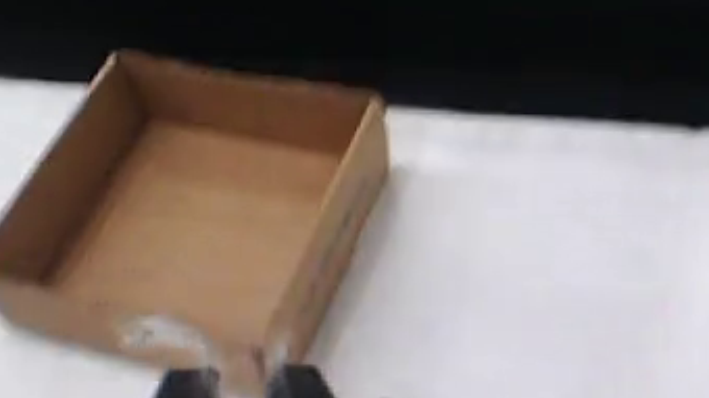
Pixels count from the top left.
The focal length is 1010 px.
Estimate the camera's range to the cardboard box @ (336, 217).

45.4 cm.

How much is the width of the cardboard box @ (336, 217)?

roughly 16.0 cm

